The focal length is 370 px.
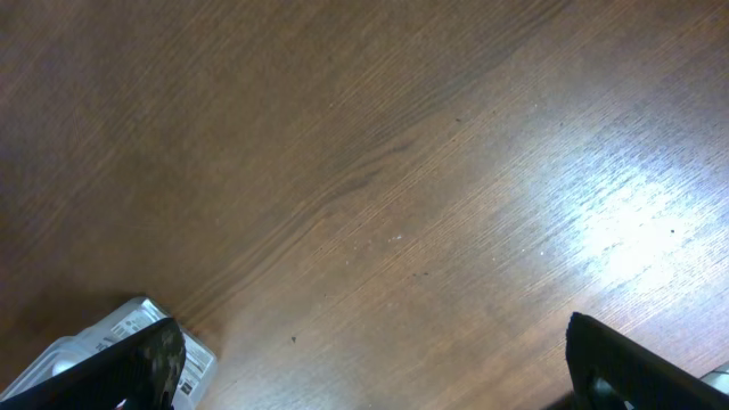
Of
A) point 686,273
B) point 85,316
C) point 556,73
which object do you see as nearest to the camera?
point 556,73

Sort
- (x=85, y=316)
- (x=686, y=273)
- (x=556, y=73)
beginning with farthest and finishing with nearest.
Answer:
(x=85, y=316), (x=686, y=273), (x=556, y=73)

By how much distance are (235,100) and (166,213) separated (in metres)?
0.129

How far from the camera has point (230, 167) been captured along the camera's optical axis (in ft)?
1.117

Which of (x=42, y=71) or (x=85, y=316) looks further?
(x=85, y=316)

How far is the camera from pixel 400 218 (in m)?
0.345

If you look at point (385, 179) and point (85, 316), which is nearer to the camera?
point (385, 179)

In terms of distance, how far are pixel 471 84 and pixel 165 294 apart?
0.357 metres

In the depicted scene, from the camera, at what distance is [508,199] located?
0.336 meters

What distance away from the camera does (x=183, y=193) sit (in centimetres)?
34.8

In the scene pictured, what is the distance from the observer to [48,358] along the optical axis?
11.17 inches

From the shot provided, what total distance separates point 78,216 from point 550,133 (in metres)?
0.451

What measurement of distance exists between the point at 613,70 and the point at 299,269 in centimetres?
32.8

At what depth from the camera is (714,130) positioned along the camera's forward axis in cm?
31.3

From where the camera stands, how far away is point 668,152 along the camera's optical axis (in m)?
0.319

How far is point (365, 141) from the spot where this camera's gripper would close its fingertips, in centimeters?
25.1

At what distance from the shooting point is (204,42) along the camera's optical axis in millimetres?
315

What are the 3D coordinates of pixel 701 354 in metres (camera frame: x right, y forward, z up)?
(0.339, 0.366, -0.151)

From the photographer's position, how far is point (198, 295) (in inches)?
14.75

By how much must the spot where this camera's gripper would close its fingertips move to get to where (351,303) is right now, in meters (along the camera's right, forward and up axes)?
(-0.010, 0.274, -0.065)

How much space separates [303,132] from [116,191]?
0.191m

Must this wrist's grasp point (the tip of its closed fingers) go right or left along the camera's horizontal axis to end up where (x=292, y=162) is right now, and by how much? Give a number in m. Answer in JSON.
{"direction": "left", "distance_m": 0.062}

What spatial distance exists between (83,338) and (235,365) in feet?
0.487

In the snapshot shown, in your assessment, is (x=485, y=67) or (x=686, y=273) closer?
(x=485, y=67)

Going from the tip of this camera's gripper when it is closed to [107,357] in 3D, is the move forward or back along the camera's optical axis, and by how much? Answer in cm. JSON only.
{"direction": "back", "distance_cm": 1.9}

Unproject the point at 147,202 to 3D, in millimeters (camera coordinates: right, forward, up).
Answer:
(-205, 352, 1)

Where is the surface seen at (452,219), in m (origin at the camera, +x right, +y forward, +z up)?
(0.085, 0.343, -0.014)
